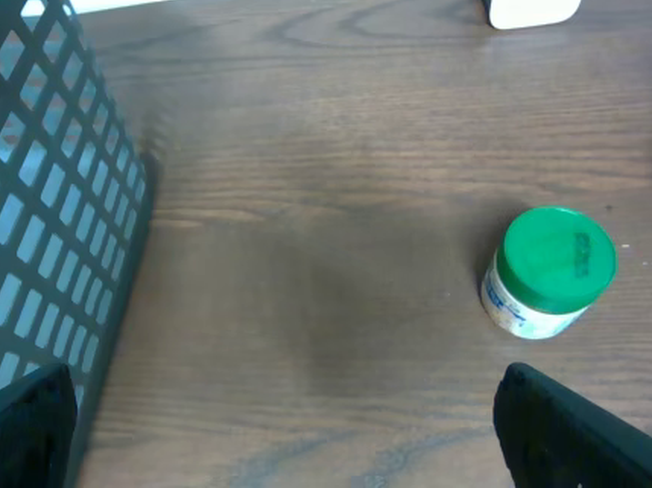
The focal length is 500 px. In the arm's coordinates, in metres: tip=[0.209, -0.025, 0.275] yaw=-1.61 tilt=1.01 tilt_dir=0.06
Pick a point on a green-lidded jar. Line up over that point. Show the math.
Green-lidded jar: pixel (549, 275)
Spot straight below the gripper: (339, 480)
Gap right in the picture ≈ 0.135 m
Gap up in the picture ≈ 0.103 m
Picture right, in the arm's axes = (cos(yaw), sin(yaw)) = (cos(-1.61), sin(-1.61)) = (-0.039, -0.999)
Picture up, in the arm's axes = (-sin(yaw), cos(yaw)) = (0.999, -0.039)
Move = gap right × picture right + gap up × picture up = 0.135 × (-0.039, -0.999) + 0.103 × (0.999, -0.039) = (0.098, -0.139) m
Target = tip + move = (0.209, -0.025) + (0.098, -0.139) = (0.307, -0.164) m
Distance to move = √(0.098² + (-0.139)²) = 0.170 m
Already lined up (within 0.02 m)? 0.170 ≥ 0.02, so no
